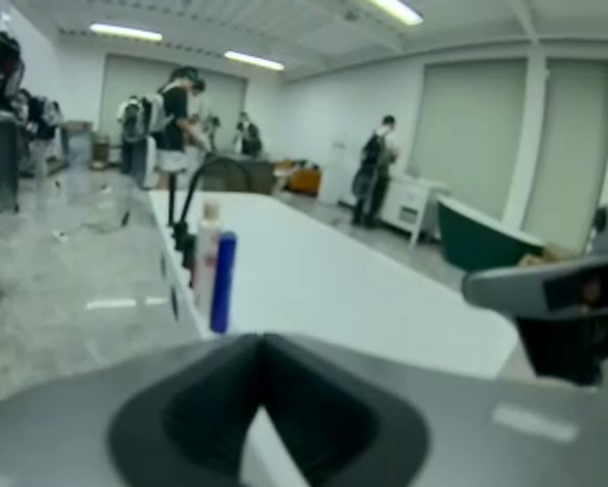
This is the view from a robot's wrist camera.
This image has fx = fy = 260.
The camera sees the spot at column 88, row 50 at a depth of 315 centimeters.
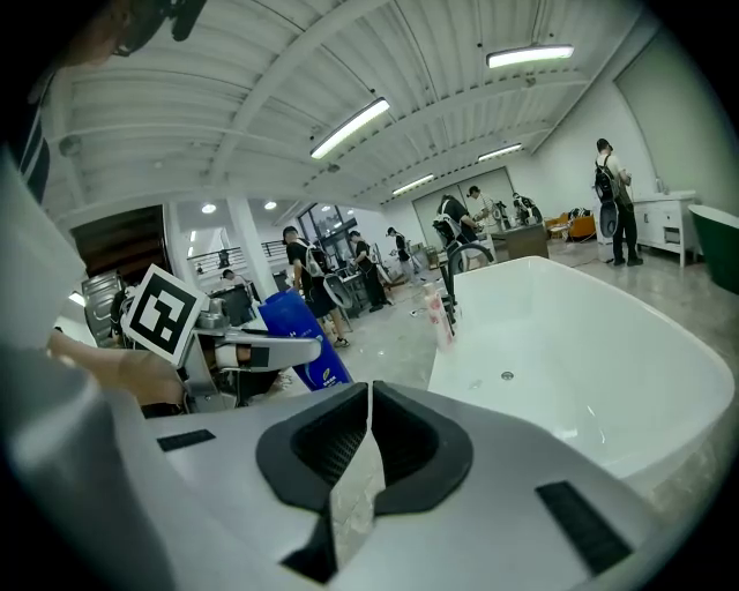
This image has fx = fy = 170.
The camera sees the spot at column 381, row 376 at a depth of 139 centimeters.
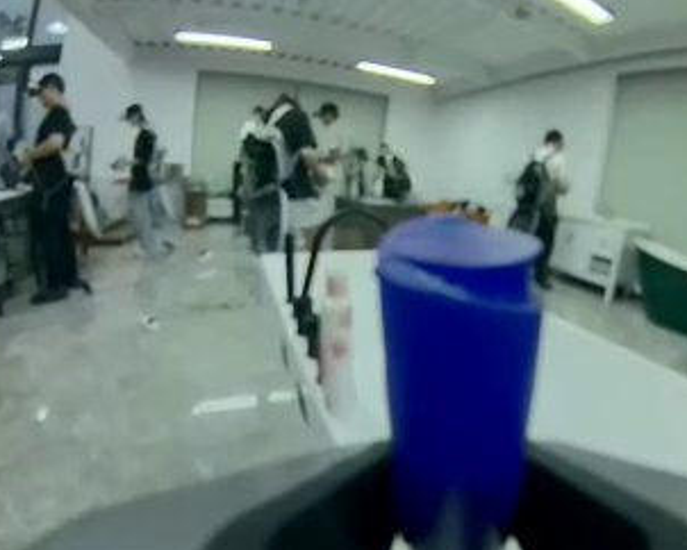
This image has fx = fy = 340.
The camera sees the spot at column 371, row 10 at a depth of 346 centimeters.
